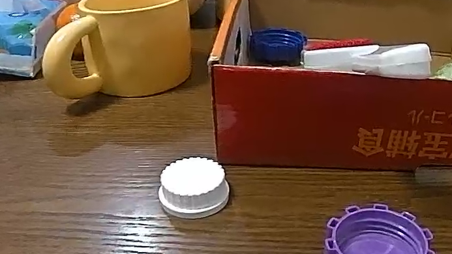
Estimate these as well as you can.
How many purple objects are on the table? Just one
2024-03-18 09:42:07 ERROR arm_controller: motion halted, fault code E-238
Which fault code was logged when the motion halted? The logged fault code was E-238.
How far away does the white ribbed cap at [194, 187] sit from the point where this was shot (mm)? 271
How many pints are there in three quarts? There are six pints in three quarts.
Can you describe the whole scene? A dark wooden tabletop holds a white ribbed cap and a purple toothed cap near the front. Behind them are a yellow mug on the left and an open red cardboard box on the right, with blue, red and white items inside. Part of a blue patterned item is visible at the upper left edge.
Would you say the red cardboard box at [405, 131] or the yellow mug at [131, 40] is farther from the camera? yellow mug
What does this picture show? It shows a wooden table with a yellow mug, an open red box and a couple of plastic caps on it.
